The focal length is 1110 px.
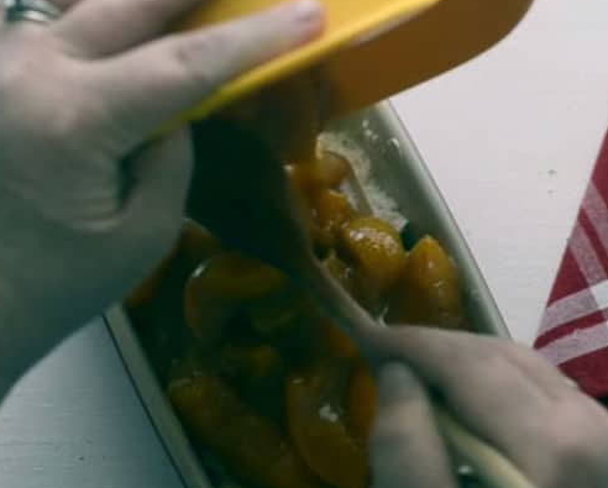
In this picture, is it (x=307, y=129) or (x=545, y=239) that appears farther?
(x=545, y=239)

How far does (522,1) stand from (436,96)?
0.17 meters

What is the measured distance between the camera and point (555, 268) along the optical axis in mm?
549

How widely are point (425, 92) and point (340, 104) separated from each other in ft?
0.42

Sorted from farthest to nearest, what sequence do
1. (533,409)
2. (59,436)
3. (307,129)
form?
(59,436)
(307,129)
(533,409)

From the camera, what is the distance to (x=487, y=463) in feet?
1.02

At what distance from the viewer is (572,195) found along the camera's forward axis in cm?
56

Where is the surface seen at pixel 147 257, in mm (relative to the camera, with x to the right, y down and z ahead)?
(-49, 4, 351)

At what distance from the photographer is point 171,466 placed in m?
0.51

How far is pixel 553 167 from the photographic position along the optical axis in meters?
0.56

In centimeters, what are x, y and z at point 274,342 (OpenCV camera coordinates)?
(-1, 4, 48)

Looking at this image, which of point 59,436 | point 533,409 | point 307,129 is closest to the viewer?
point 533,409

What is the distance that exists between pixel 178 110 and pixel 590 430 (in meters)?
0.15

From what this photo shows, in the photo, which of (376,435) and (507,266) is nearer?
(376,435)

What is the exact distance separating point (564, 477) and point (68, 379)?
0.28 m

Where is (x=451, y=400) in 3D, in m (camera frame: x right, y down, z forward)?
(0.04, 0.05, 0.34)

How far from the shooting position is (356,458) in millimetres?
458

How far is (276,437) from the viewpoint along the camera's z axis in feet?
1.53

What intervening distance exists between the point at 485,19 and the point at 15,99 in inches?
7.1

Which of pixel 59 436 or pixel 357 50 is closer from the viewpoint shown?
pixel 357 50

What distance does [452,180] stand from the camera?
56 cm

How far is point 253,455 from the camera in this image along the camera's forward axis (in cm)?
46

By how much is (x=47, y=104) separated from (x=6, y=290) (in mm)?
63
